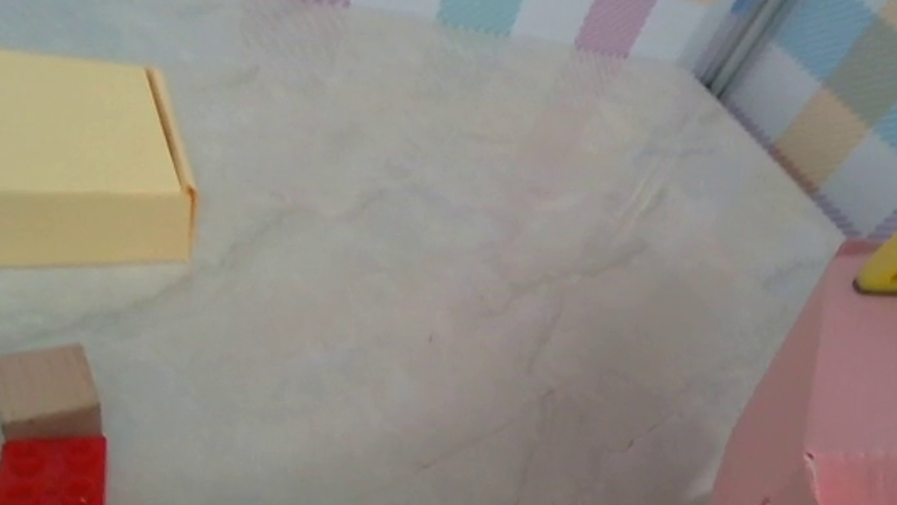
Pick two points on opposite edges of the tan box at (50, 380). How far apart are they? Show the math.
Real span ≈ 3.4 cm
Edges: (50, 348), (50, 437)
Span in the image = 437 − 348 = 89 px
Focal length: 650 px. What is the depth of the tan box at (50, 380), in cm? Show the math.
Distance from the camera = focal length × real span ÷ span in the image = 650 × 3.4 ÷ 89 = 24.8 cm
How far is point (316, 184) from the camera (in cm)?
40.8
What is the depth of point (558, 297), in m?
0.435
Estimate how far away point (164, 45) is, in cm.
43.4
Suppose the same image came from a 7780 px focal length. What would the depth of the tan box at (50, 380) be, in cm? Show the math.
Distance from the camera = focal length × real span ÷ span in the image = 7780 × 3.4 ÷ 89 = 297.2 cm
